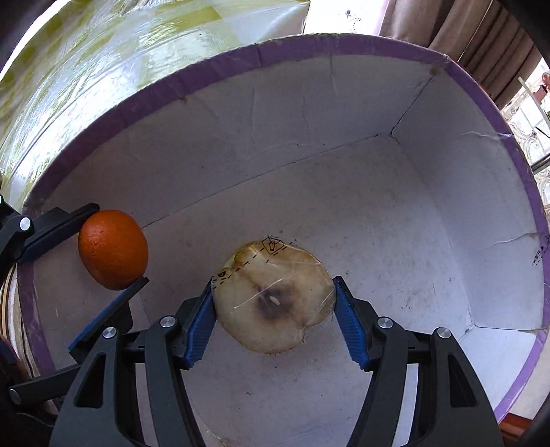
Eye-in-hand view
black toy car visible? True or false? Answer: False.
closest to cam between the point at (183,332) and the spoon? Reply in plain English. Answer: I can't see the spoon here.
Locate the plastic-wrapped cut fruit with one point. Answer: (273,297)
